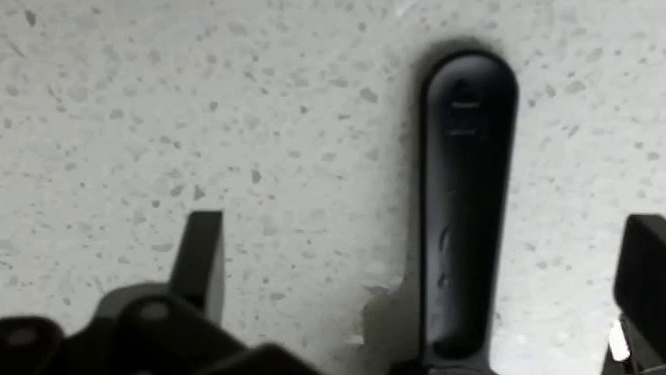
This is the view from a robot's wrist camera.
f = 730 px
The black spoon at x=468, y=212 is at a depth of 19.3 centimetres.
The z-distance from the camera to the surface at x=87, y=272 is 21.4 centimetres.
Along the camera's viewing axis, the surface at x=200, y=147 is 19.4 centimetres out.
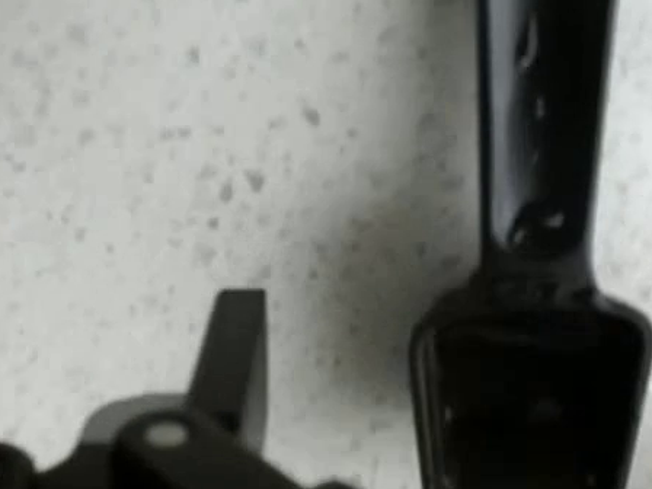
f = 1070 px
The black spoon at x=552, y=48 is at a depth of 16.7 centimetres.
The z-distance from the camera to the surface at x=527, y=154 is 17.6 centimetres.
Along the camera's viewing axis, the surface at x=271, y=203 is 20.0 centimetres out.
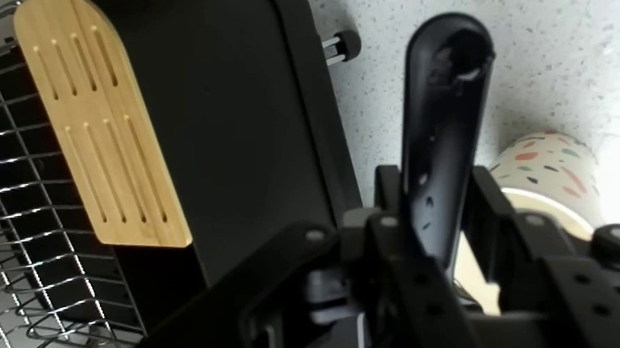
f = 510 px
The slotted holder at x=216, y=102 is at a depth of 22.9 centimetres.
The z-distance from the camera to the surface at x=74, y=39 is 20.0 centimetres.
Along the camera's viewing axis, the surface at x=272, y=77 is 26.3 centimetres out.
